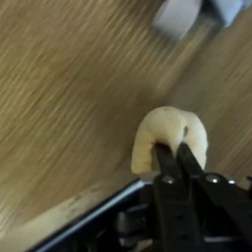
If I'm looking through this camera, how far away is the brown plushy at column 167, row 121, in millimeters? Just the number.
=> 177
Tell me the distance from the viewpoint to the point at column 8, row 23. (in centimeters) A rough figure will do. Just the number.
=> 17
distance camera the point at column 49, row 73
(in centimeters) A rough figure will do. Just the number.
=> 18
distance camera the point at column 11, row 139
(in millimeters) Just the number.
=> 186
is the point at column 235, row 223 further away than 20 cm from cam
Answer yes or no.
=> no
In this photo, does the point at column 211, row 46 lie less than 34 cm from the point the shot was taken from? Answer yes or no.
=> yes
